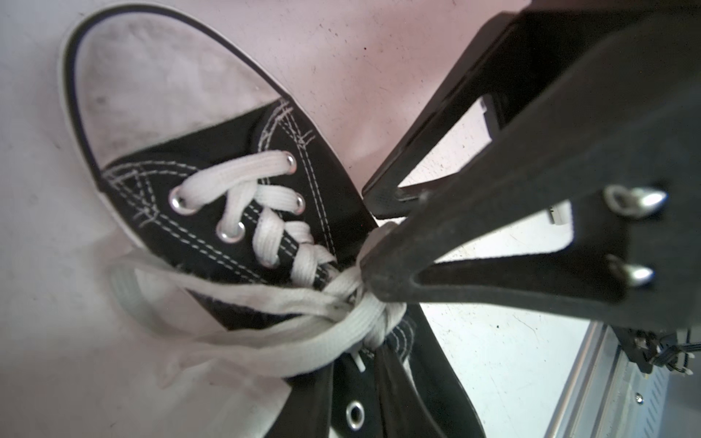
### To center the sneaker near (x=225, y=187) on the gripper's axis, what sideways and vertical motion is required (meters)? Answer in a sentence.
Relative to where the gripper currently aims, the sneaker lies 0.043 metres to the left and 0.058 metres up.

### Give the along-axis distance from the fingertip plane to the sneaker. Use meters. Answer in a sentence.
The fingertips would come level with the sneaker after a forward move of 0.017 metres.

